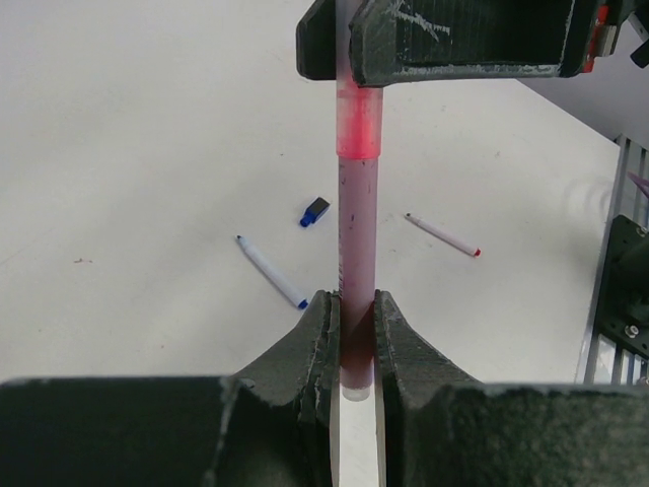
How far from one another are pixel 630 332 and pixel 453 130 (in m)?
0.310

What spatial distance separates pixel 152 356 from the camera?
0.322 metres

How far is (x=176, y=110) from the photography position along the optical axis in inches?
17.85

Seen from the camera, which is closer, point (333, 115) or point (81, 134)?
point (81, 134)

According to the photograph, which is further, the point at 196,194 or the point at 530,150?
the point at 530,150

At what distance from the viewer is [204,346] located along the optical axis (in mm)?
334

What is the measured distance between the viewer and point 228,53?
1.708 ft

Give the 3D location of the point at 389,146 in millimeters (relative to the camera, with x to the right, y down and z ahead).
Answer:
(76, -111, 503)

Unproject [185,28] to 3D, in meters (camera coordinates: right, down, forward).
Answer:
(-0.160, -0.248, 0.524)

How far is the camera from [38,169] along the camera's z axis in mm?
380

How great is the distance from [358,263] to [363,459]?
24.0 cm

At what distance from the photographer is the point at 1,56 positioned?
435 mm

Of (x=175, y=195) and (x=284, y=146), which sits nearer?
(x=175, y=195)

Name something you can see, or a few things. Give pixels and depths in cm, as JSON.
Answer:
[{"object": "thin pink-red plastic pen", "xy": [356, 233], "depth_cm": 12.8}, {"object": "small dark blue plastic cap", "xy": [313, 213], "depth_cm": 41.0}, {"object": "small pale pink plastic cap", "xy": [359, 118], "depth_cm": 11.9}]

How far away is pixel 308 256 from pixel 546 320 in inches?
9.78

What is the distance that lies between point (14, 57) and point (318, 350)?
490 millimetres

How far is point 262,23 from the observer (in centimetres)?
56.8

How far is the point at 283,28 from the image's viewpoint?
1.884ft
